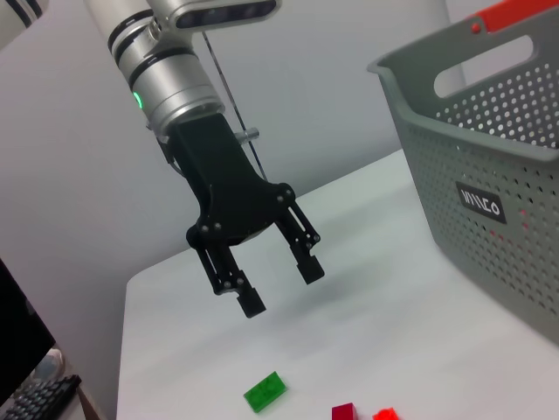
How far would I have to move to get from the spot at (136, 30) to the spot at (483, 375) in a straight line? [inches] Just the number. 13.7
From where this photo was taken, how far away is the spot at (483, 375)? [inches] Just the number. 14.2
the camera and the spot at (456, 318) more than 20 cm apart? yes
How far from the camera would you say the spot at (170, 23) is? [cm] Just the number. 36.8
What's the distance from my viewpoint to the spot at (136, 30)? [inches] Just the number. 15.7
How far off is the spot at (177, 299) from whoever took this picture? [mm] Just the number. 644
